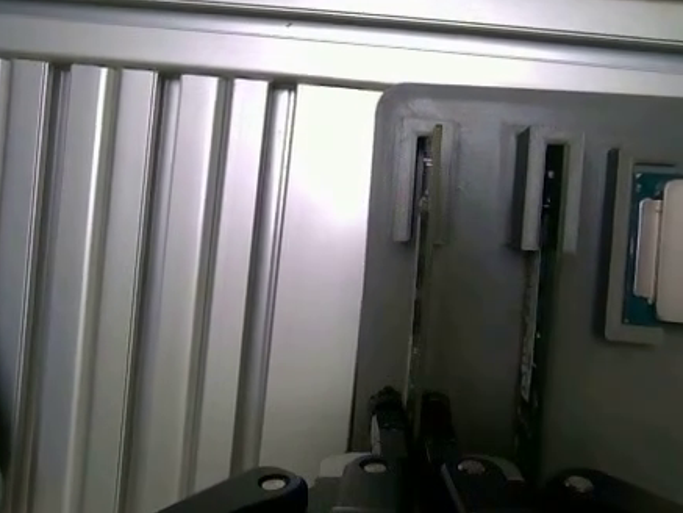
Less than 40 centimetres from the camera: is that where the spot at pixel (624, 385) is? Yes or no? Yes.
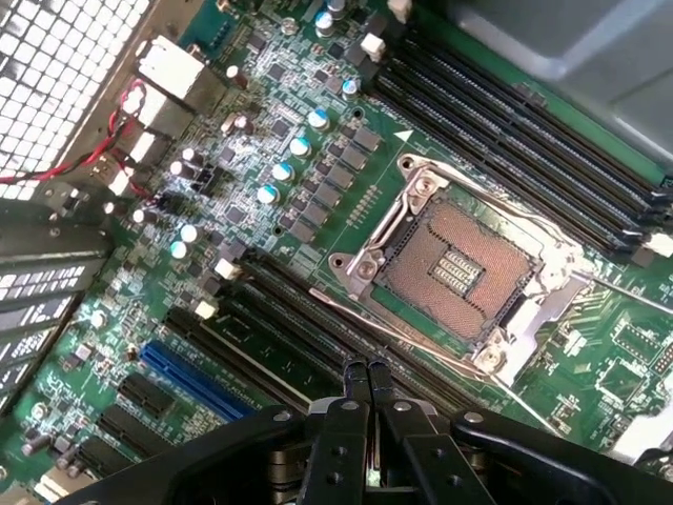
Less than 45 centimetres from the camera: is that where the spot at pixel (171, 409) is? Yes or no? Yes.
